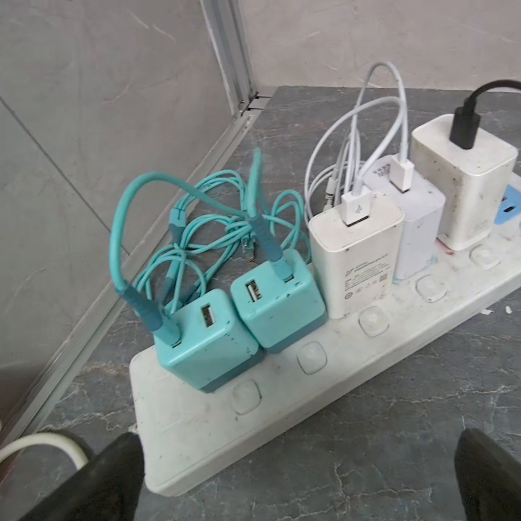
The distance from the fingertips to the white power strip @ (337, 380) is 8.6 centimetres.
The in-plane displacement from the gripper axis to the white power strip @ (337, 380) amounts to 2.2 centimetres right and 4.2 centimetres down.
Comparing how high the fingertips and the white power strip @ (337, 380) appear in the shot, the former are lower.
